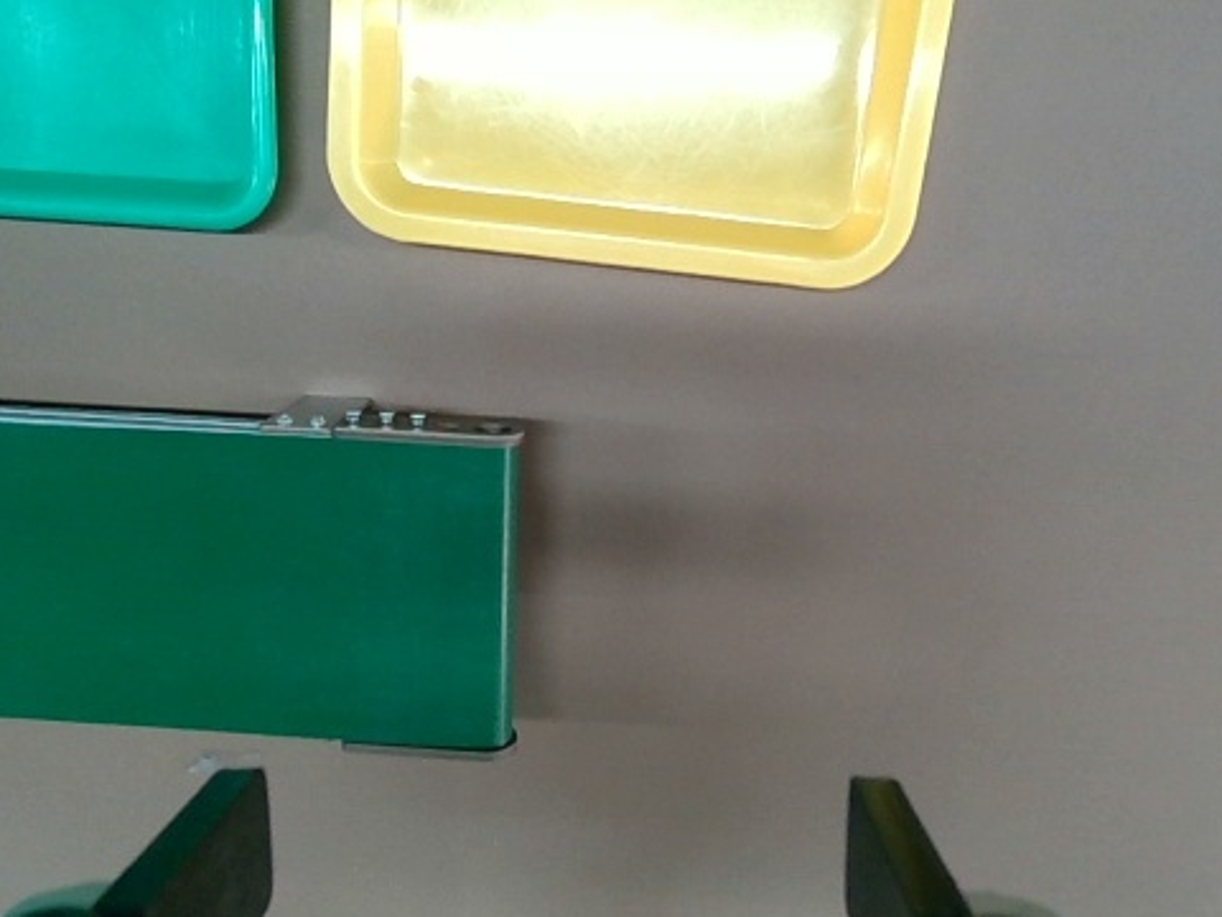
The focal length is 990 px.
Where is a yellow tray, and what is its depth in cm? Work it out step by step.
Pixel: (630, 44)
Opposite edges: (331, 38), (939, 58)
Size in pixels = √((939 - 331)² + (58 - 38)²) = 608 px
True size ≈ 26.4 cm
Depth = focal length · true size / size in pixels = 990 · 26.4 / 608 = 43.0 cm
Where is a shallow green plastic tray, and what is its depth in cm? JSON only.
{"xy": [47, 42], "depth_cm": 45.5}
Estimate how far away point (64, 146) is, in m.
0.467
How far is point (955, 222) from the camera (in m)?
0.467
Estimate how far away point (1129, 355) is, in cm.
48.1
